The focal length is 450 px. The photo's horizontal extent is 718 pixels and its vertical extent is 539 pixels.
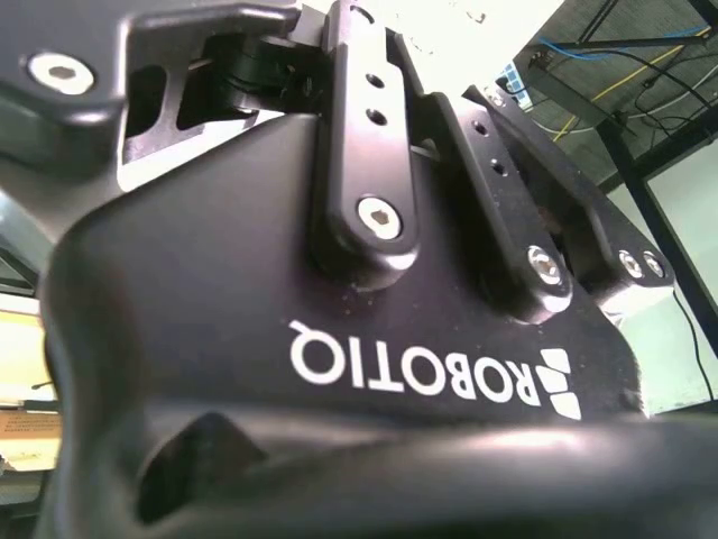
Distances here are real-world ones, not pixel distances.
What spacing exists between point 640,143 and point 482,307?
160.4cm

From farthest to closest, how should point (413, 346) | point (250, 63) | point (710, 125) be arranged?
point (710, 125), point (250, 63), point (413, 346)

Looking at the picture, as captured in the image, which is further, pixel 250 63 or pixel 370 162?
pixel 250 63

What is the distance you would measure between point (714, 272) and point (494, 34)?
1.247 meters

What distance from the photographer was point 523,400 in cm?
7.3

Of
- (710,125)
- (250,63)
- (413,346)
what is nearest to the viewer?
(413,346)

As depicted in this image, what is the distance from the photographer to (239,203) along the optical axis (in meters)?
0.073

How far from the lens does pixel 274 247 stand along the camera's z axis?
70 millimetres

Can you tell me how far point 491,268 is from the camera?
84mm

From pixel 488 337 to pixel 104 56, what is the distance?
7.8 centimetres

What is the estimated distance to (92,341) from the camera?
56 millimetres

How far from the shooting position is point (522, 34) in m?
0.312

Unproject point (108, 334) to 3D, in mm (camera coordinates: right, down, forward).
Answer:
(-31, 8, 55)

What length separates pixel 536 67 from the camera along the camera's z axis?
119.9cm

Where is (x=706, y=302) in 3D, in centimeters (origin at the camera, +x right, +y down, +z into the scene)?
(82.8, 8.2, 104.0)

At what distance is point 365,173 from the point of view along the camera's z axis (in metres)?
0.079

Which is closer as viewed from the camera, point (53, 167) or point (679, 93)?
point (53, 167)

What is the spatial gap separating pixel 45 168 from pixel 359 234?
52 millimetres

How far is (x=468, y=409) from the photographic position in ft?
0.220

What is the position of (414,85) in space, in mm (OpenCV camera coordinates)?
(16, -49, 119)
